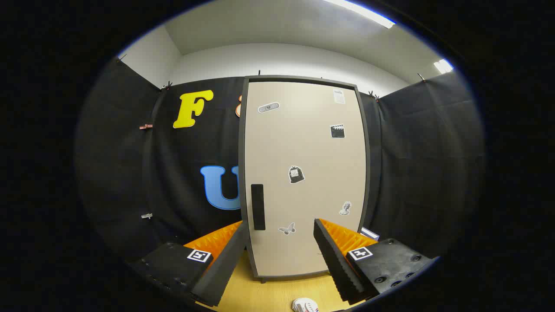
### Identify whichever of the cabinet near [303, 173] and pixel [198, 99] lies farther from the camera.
pixel [198, 99]

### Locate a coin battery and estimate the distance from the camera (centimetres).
Not visible.

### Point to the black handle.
[258, 206]

